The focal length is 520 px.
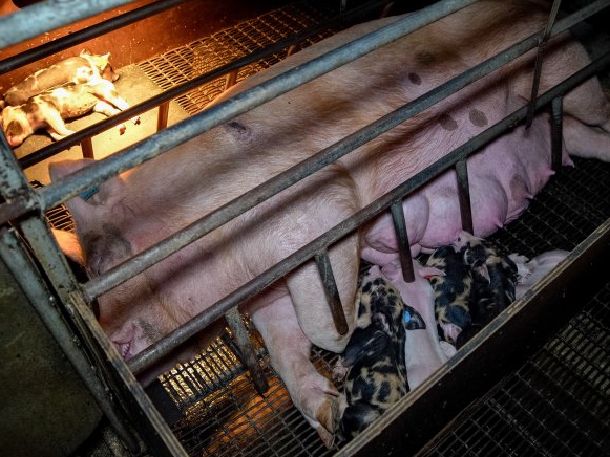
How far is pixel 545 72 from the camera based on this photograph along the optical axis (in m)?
3.01

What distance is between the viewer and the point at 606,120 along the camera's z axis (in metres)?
3.18

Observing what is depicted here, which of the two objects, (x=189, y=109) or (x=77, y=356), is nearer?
(x=77, y=356)

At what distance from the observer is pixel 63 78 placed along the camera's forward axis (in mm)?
3946

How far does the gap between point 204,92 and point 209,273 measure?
1.96 metres

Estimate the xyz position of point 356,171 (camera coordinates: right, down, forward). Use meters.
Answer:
(0.25, -0.28, 2.59)

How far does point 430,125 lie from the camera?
278 centimetres

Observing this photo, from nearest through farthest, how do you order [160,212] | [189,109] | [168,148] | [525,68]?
[168,148]
[160,212]
[525,68]
[189,109]

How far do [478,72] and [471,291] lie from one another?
1.23 m

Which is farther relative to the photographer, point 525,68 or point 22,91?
point 22,91

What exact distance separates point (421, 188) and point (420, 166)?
0.44 ft

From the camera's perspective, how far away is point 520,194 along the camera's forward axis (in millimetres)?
2981

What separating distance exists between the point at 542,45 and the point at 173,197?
5.39ft

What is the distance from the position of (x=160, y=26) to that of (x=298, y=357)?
9.84ft

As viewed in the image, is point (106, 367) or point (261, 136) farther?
point (261, 136)

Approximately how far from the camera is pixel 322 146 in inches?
98.1

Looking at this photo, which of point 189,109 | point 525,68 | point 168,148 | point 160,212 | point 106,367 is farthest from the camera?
point 189,109

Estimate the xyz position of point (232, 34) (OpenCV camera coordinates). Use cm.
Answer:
(-59, -159, 428)

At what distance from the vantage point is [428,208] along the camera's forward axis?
2.82 meters

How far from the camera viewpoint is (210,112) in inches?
50.0

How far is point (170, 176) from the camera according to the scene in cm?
237

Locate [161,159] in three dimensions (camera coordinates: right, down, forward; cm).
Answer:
(-66, -32, 241)

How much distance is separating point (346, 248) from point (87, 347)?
3.95 feet
